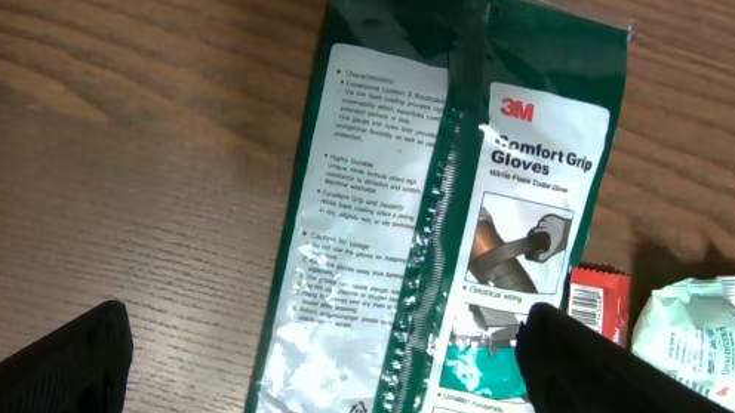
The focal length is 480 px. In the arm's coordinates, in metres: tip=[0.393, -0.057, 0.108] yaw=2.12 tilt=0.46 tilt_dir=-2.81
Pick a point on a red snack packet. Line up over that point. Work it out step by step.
Red snack packet: at (600, 284)
Where the gripper would land: (293, 235)
Error right in the picture ≈ 0.141 m
Error up in the picture ≈ -0.026 m
Picture right, in the arm's axes = (cos(yaw), sin(yaw)) = (cos(2.12), sin(2.12)) = (-0.522, 0.853)
Picture up, in the arm's axes = (-sin(yaw), cos(yaw)) = (-0.853, -0.522)
Move = error right × picture right + error up × picture up = 0.141 × (-0.522, 0.853) + (-0.026) × (-0.853, -0.522) = (-0.051, 0.134) m
Target = tip + move = (0.393, -0.057) + (-0.051, 0.134) = (0.342, 0.077) m
Length of the move = √((-0.051)² + 0.134²) = 0.143 m
Lined up to begin with (within 0.02 m)? 0.143 ≥ 0.02, so no
